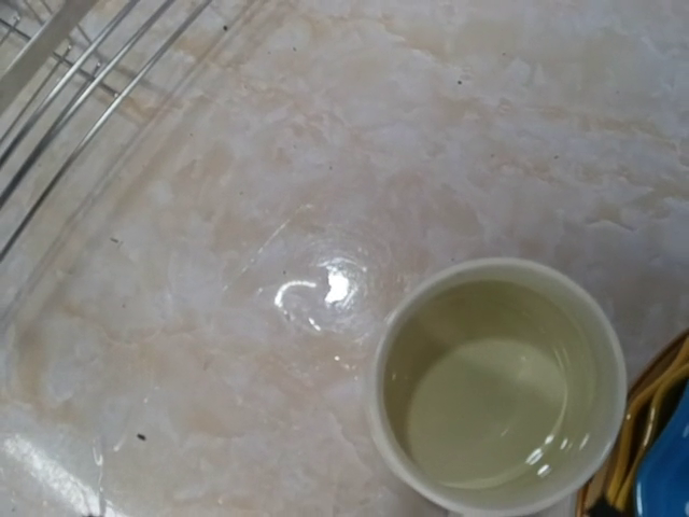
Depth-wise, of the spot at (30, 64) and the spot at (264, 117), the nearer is the spot at (30, 64).
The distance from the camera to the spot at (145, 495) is 26 cm.
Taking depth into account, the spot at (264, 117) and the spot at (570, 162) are 17 cm apart.
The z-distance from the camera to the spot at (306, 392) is 27 cm.
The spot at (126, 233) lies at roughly 30 cm from the camera.
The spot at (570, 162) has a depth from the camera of 28 cm.
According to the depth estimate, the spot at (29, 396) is 28 cm from the camera.
